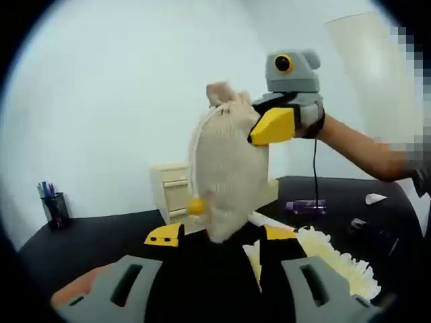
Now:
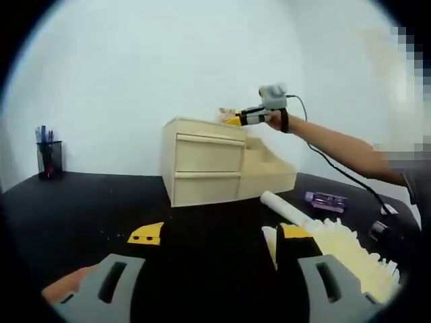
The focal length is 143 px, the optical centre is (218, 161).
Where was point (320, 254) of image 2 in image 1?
on the gripper
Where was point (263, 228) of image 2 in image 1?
[244, 246]
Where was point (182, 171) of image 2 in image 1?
[173, 210]
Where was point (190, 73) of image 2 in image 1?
[165, 110]
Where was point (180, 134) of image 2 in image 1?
[165, 183]
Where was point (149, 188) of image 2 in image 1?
[150, 220]
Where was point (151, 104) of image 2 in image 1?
[136, 147]
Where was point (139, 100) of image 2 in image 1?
[124, 145]
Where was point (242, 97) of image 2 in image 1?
hidden
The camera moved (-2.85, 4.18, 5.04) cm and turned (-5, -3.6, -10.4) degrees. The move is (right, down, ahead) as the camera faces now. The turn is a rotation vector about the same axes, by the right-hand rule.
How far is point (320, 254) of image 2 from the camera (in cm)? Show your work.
In image 1: it moves with the camera, so can't triangulate
Depth by eye: about 5.4 cm
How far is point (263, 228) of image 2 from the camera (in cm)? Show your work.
In image 1: (244, 246)
Lens distortion: too large to triangulate
Depth by eye: about 14.8 cm
